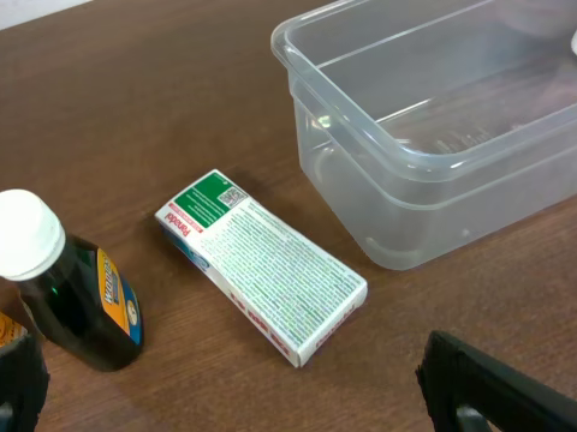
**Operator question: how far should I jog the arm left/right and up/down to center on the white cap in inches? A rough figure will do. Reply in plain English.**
Move 3 in to the left and 0 in up.

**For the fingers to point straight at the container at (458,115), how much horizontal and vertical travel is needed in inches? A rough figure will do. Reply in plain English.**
The offset is 7 in to the right and 0 in up.

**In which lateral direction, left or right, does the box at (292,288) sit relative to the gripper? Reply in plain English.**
It's right for the box at (292,288).

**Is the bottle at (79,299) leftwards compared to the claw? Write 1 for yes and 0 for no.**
1

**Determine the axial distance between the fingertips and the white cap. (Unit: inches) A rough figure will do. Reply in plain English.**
Close to 2 in.

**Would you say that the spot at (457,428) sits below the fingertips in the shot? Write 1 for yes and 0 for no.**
1.

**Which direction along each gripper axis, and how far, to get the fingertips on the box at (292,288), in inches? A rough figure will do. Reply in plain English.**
In the end effector's own frame, reaching the box at (292,288) takes a move of 1 in to the right, 2 in down and 4 in forward.

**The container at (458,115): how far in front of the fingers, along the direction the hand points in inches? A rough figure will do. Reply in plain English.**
9 in more.

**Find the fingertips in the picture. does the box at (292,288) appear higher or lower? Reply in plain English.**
The box at (292,288) is higher in the picture.

